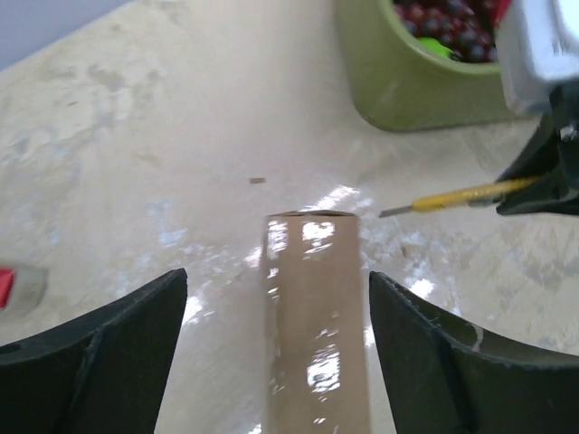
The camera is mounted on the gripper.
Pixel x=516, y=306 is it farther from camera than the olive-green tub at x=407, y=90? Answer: yes
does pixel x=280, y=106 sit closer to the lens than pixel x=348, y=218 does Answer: no
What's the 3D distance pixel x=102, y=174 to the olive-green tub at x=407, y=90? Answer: about 34.4 cm
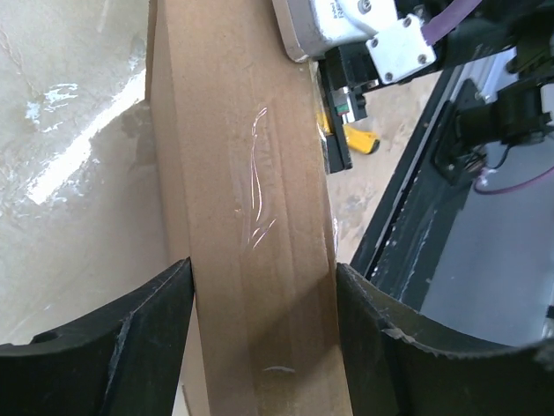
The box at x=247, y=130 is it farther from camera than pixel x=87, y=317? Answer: yes
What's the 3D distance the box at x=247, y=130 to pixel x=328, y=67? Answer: about 4.3 cm
